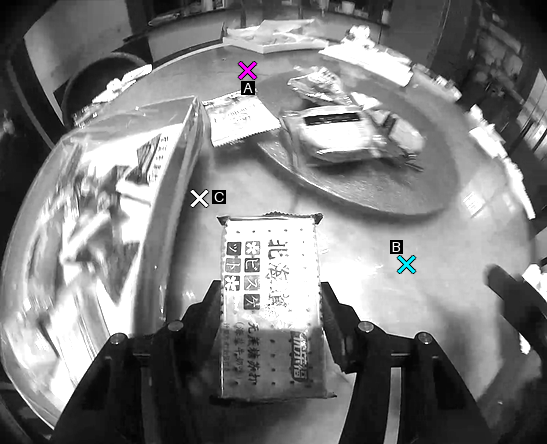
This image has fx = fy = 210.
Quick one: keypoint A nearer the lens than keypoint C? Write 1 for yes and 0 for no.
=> 0
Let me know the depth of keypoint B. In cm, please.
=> ~15.6 centimetres
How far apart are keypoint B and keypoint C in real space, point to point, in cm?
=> ~19.5 centimetres
